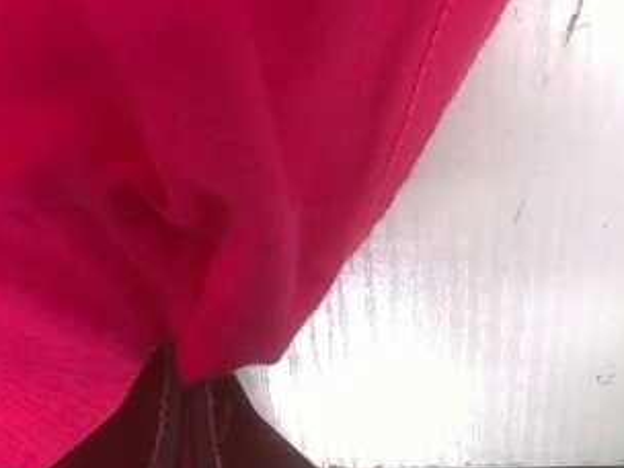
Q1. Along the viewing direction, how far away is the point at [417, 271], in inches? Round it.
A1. 6

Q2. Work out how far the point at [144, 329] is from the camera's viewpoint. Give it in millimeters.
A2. 140

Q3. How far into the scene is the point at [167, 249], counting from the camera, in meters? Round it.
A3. 0.13

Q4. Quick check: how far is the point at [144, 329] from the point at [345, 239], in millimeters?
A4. 39

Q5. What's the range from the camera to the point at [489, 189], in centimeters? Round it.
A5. 13

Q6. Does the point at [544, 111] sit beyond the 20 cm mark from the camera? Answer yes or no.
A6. No

